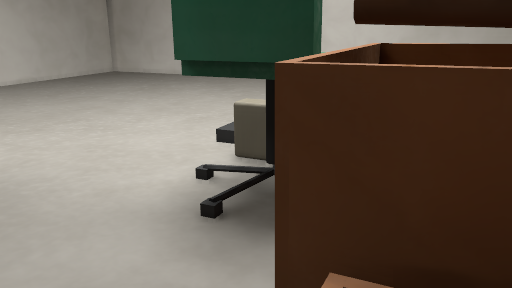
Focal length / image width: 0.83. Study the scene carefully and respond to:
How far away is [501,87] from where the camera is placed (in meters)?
0.528

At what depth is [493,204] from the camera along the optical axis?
1.852 ft

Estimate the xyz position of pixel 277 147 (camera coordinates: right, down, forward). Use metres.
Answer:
(0.034, 0.006, 0.684)

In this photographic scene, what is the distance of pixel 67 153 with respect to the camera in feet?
7.850

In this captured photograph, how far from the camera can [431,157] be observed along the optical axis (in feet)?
1.917

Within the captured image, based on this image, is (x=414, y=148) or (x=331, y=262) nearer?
(x=414, y=148)

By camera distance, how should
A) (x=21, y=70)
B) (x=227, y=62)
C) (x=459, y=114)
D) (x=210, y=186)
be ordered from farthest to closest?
(x=21, y=70) → (x=210, y=186) → (x=227, y=62) → (x=459, y=114)

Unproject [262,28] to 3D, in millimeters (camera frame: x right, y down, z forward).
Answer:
(21, -367, 1365)

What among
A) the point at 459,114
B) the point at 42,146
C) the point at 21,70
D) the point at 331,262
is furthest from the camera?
the point at 21,70

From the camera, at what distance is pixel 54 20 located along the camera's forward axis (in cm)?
580.5

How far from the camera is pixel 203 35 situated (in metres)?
1.465

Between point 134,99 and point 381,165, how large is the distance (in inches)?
150.43

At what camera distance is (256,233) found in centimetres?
144.5

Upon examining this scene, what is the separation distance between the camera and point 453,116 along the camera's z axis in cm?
56.0

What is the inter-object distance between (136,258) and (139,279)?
0.389 ft

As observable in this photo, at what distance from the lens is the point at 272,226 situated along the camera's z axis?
4.901ft

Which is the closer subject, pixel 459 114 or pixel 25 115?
pixel 459 114

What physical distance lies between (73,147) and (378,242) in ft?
7.380

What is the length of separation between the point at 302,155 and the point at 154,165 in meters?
1.612

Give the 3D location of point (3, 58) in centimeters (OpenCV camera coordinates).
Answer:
(-307.4, -104.1, 522.4)

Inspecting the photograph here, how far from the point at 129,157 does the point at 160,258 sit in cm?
111.7

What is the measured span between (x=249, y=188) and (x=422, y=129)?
1.308 m

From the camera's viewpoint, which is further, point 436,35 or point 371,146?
point 436,35
